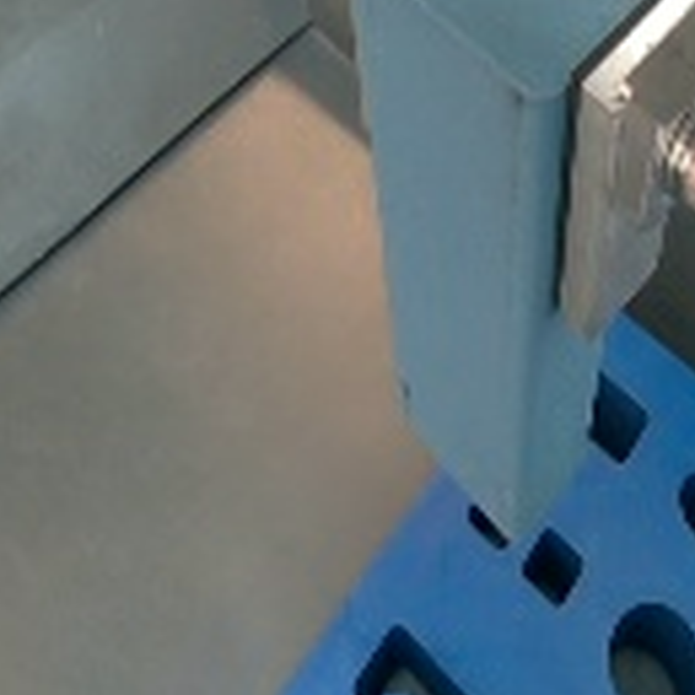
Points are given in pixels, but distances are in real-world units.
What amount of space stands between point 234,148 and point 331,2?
4.07 inches

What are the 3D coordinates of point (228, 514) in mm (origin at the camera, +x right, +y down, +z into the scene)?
(-62, 68, 463)

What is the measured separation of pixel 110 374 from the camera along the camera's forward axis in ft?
1.67

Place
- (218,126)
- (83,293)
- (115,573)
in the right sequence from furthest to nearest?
(218,126) → (83,293) → (115,573)

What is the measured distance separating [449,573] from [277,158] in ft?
0.87

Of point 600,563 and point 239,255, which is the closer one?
point 600,563

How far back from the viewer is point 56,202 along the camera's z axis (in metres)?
0.55

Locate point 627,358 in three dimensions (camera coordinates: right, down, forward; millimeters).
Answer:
(145, 4, 421)

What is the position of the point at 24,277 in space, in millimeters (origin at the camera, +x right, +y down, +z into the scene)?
(-196, -32, 543)

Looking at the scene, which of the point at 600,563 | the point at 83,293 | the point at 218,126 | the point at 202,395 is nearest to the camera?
the point at 600,563

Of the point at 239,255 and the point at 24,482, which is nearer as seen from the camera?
the point at 24,482

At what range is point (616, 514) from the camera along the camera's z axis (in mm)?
386

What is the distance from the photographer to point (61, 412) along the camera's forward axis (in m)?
0.50

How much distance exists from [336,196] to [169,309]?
11.7 cm

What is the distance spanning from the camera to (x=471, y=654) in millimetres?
367

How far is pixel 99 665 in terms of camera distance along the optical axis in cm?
43.6

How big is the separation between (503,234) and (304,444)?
1.164 feet

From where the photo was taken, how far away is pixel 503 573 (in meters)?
0.38

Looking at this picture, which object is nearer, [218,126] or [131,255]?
[131,255]

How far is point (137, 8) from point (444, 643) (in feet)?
1.22

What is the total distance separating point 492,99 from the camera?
11.6 cm

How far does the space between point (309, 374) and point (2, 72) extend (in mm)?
232

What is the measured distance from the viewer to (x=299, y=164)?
0.56 m
